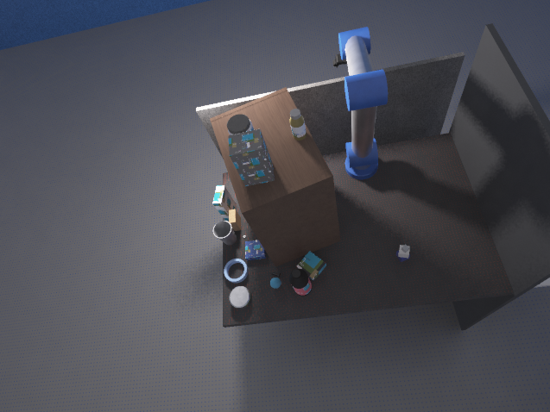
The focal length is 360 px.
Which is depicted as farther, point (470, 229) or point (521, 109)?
point (470, 229)

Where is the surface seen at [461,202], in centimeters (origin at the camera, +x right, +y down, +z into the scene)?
(74.3, -1.5, 142.5)

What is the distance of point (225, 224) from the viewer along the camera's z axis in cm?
150.3

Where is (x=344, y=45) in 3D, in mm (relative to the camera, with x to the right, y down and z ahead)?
(284, -664, 1473)

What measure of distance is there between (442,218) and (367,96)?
624 mm

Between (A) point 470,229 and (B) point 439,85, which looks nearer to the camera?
(A) point 470,229

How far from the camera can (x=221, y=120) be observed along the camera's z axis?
47.96 inches

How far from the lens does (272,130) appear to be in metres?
1.151

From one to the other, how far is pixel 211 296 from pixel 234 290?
89.6 centimetres

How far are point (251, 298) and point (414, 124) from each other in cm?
110.4

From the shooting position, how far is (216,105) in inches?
59.38

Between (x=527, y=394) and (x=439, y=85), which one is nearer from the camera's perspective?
(x=439, y=85)

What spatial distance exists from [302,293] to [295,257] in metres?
0.158

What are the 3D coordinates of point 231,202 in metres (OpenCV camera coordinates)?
(-0.191, -0.017, 1.576)

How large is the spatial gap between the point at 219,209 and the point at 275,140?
49.8cm

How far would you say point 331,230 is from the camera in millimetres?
1338

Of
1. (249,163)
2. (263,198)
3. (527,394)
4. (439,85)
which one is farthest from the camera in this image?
(527,394)

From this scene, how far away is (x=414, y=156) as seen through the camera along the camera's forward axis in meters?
1.564

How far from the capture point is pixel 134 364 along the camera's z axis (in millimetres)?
2140

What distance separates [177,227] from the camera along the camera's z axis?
2.530m

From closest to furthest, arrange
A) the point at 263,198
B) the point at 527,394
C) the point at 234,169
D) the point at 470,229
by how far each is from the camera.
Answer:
1. the point at 263,198
2. the point at 234,169
3. the point at 470,229
4. the point at 527,394

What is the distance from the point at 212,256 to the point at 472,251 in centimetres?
155.9

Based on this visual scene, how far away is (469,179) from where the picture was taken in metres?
1.461
